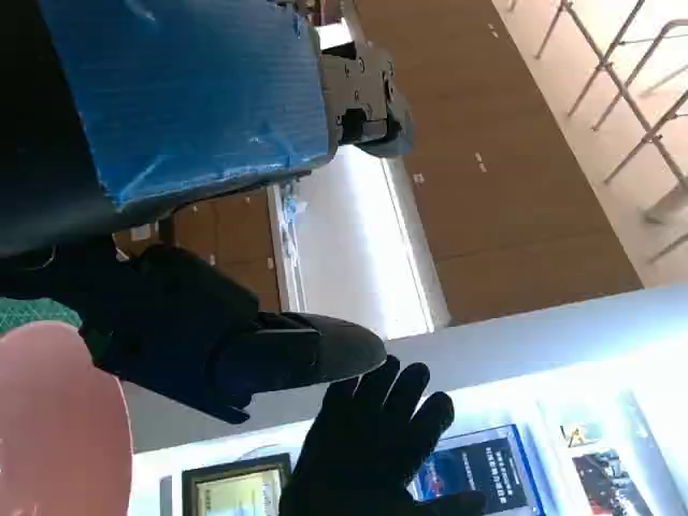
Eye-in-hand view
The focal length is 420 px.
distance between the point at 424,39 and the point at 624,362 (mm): 2020
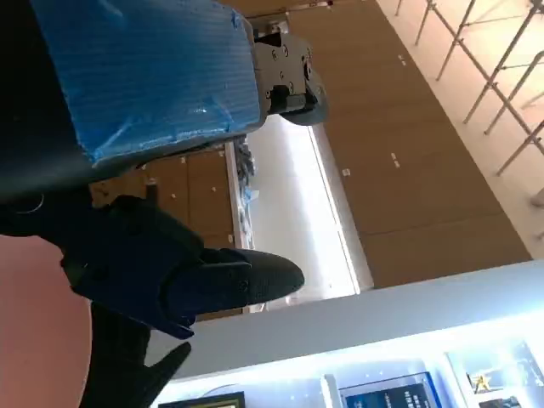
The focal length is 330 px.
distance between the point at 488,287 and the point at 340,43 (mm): 2150
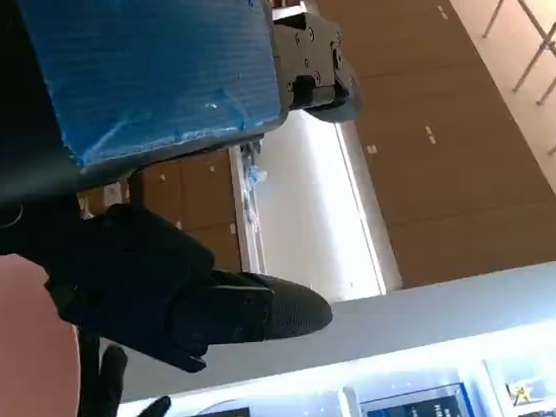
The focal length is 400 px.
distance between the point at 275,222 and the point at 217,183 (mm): 354
